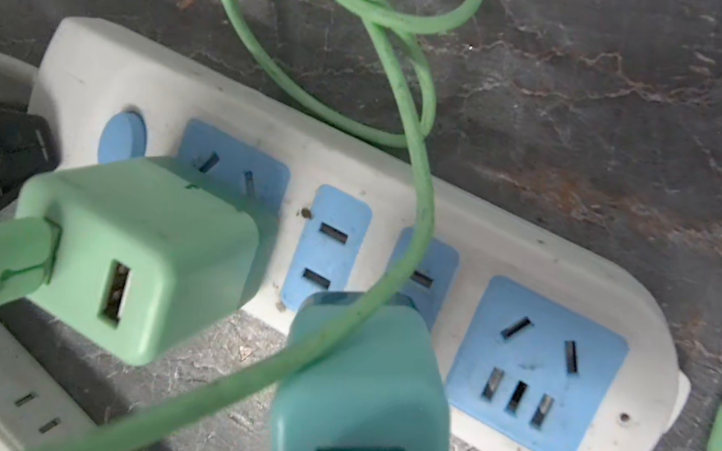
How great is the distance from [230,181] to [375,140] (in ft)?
0.143

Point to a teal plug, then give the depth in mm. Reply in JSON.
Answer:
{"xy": [358, 398], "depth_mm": 78}

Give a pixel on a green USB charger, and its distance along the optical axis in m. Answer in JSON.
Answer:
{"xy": [140, 255], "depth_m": 0.116}

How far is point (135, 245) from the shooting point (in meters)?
0.116

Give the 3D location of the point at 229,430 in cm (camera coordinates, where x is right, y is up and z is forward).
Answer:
(-4.6, -6.7, 19.8)

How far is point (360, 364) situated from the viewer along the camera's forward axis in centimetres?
8.3

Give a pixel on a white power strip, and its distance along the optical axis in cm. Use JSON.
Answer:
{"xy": [651, 390], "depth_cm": 12.8}

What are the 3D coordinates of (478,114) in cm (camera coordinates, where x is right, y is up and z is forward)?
(3.3, 3.0, 15.6)

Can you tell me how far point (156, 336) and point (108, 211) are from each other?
2.7cm

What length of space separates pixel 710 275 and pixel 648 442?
0.045 metres

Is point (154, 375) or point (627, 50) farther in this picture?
point (154, 375)

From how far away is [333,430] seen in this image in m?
0.078

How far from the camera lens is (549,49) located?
0.484 feet

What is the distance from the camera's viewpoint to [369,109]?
165 mm

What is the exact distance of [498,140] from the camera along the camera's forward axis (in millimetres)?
155

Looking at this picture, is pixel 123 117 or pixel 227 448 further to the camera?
pixel 227 448

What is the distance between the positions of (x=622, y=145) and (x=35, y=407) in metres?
0.210

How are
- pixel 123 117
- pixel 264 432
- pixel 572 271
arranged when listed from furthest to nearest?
pixel 264 432, pixel 123 117, pixel 572 271

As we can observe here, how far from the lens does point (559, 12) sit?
5.72 inches

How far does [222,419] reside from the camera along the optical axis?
198mm
